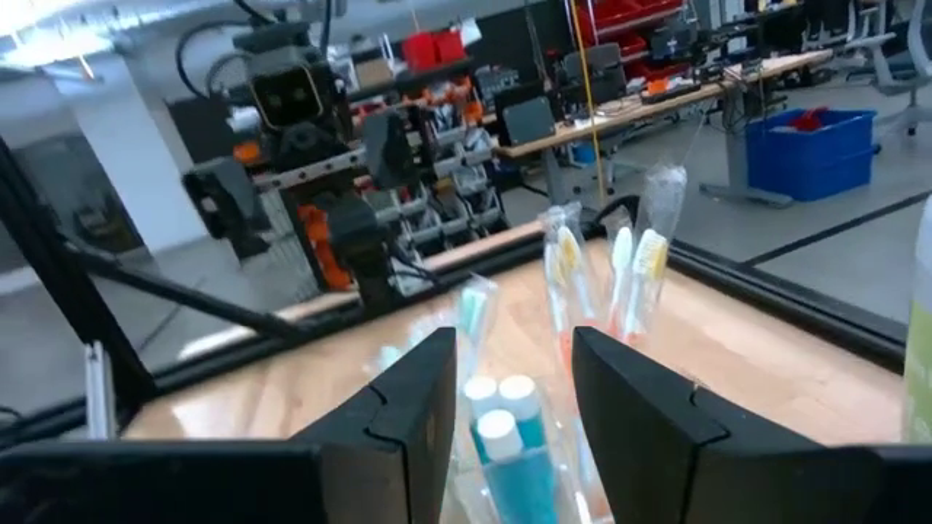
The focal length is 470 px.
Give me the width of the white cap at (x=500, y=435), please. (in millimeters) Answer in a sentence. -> For the white cap at (x=500, y=435), the width is 22 millimeters.
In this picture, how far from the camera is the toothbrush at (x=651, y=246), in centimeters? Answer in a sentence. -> The estimated depth of the toothbrush at (x=651, y=246) from the camera is 29.4 centimeters.
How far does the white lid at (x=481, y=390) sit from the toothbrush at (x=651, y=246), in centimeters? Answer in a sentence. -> The distance separating the toothbrush at (x=651, y=246) and the white lid at (x=481, y=390) is roughly 14.4 centimeters.
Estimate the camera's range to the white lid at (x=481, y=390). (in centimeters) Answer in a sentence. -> From the lens, the white lid at (x=481, y=390) is about 31.5 centimeters away.
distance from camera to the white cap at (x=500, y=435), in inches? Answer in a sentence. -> The distance from the camera to the white cap at (x=500, y=435) is 10.9 inches.
